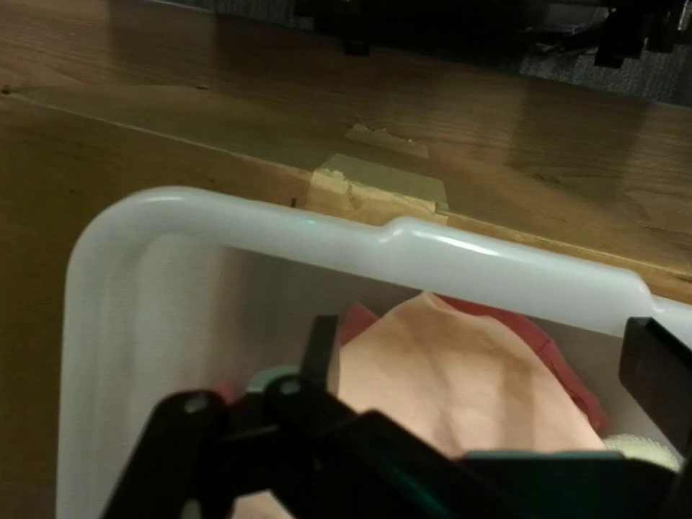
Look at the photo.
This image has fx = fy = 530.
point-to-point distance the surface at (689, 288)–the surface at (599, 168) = 27.4 centimeters
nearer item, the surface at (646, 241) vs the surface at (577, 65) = the surface at (646, 241)
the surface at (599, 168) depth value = 49.3 centimeters
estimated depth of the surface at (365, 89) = 50.1 centimeters
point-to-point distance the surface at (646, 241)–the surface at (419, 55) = 28.1 centimeters
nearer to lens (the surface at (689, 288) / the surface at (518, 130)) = the surface at (689, 288)
